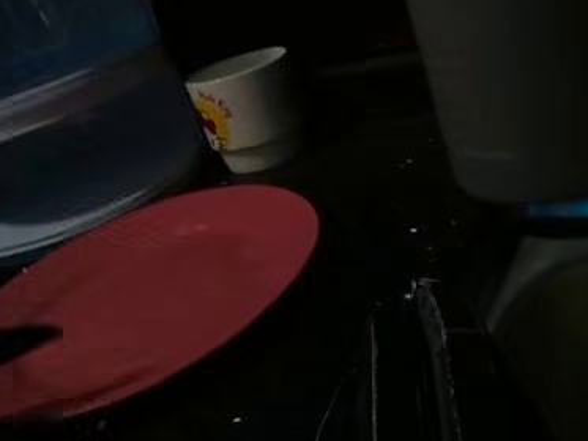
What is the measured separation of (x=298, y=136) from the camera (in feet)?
1.741

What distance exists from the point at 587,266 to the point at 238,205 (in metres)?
0.228

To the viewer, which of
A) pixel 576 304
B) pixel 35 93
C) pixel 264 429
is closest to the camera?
pixel 264 429

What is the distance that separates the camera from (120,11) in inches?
20.97

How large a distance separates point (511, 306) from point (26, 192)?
39.8cm

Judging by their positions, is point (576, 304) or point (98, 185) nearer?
point (576, 304)

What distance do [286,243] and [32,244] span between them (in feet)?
0.802

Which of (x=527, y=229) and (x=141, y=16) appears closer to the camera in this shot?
(x=527, y=229)

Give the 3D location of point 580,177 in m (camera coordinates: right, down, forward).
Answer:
(0.157, -0.024, 0.334)

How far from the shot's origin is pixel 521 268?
0.341 metres

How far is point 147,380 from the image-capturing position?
289mm

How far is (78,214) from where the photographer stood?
52.5 cm

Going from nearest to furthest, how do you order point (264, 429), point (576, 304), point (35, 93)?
point (264, 429)
point (576, 304)
point (35, 93)

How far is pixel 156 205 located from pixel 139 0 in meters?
0.185

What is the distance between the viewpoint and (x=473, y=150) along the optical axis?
35.3 cm

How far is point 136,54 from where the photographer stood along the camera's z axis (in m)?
0.515

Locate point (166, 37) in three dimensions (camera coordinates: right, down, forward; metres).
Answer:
(-0.111, -0.162, 0.570)

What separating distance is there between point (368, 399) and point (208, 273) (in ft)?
1.061

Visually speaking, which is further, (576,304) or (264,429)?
(576,304)

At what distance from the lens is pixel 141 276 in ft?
1.368

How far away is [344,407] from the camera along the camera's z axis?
7.3cm

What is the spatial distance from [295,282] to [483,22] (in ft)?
0.531

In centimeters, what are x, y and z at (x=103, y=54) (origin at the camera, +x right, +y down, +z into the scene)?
(-14.7, -13.0, 50.7)
